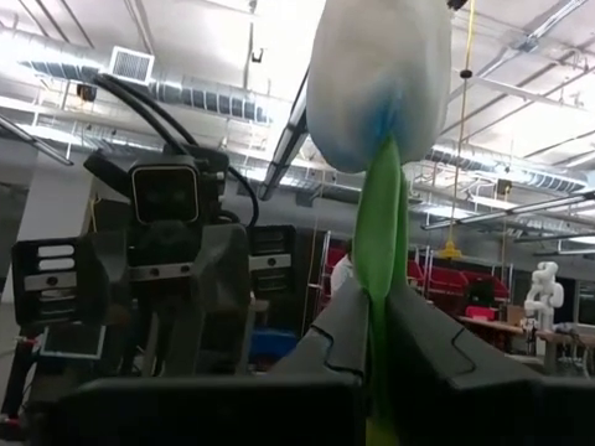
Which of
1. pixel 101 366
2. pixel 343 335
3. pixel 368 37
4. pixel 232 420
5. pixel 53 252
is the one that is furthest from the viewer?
pixel 101 366

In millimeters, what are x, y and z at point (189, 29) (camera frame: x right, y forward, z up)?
(-883, 3392, 1599)

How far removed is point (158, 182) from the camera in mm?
297

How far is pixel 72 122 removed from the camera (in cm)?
469.0

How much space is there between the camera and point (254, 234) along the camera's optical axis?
0.304m

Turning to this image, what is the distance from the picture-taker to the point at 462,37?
294.3cm

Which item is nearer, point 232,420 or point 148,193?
point 232,420

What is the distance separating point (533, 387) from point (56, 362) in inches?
109.53

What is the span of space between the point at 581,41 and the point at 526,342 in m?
2.430

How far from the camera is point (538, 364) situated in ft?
10.092

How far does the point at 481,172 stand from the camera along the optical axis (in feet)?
15.402

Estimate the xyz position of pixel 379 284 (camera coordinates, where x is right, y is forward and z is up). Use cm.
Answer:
(1.9, 9.2, -1.4)

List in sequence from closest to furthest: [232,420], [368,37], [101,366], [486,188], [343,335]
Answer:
[232,420] < [343,335] < [368,37] < [101,366] < [486,188]

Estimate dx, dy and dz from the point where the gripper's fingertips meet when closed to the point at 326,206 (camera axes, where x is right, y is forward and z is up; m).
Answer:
(0.373, 5.128, 0.237)

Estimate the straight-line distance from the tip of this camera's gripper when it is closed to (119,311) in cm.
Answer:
19.6

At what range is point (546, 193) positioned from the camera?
498.3 centimetres

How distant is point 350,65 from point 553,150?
202.32 inches

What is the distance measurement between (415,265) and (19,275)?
474.0cm

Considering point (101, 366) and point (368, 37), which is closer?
point (368, 37)

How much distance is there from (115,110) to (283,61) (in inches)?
84.51

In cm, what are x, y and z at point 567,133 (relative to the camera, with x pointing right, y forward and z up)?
(281.3, 388.7, 94.1)

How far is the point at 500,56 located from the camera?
3048 mm

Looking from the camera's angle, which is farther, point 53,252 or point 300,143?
point 300,143

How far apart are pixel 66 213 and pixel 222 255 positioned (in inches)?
225.34

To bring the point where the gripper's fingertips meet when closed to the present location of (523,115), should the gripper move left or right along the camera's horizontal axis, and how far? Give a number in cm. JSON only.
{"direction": "right", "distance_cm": 222.0}

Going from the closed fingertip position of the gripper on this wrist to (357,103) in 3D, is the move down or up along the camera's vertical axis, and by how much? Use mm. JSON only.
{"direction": "up", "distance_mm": 47}

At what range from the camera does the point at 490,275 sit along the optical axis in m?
4.817
